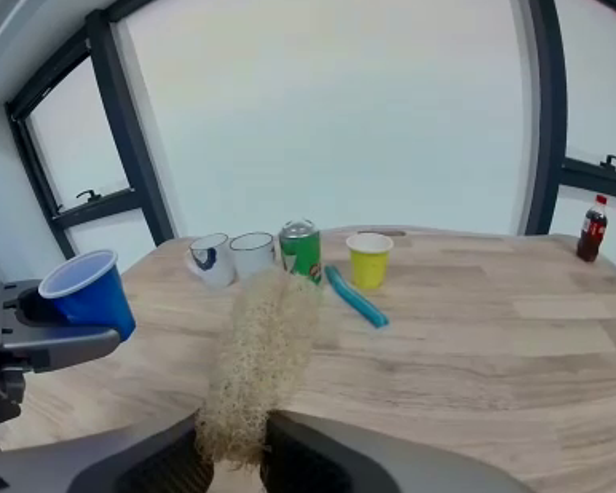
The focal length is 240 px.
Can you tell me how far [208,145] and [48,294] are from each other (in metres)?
0.959

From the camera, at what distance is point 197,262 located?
0.413m

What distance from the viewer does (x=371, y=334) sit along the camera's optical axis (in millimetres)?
324

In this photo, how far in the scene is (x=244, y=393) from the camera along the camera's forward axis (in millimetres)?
82

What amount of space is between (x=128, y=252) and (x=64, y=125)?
32.68 inches

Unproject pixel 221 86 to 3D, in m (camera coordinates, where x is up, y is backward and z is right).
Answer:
(0.628, -0.831, -0.292)

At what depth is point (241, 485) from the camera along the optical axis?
144 millimetres

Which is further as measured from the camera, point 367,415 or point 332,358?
point 332,358

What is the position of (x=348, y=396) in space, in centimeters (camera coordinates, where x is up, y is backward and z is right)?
(-15.8, -23.7, 5.2)

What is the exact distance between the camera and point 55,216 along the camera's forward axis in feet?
3.385

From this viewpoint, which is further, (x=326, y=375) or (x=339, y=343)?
(x=339, y=343)

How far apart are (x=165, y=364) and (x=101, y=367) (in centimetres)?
12.0

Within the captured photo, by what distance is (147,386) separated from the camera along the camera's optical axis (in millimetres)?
231

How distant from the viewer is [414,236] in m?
0.615

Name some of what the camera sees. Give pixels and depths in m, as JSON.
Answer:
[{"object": "sponge", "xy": [257, 335], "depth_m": 0.097}]

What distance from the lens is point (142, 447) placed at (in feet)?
0.147

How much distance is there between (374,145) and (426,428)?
0.893m

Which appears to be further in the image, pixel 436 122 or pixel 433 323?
pixel 436 122
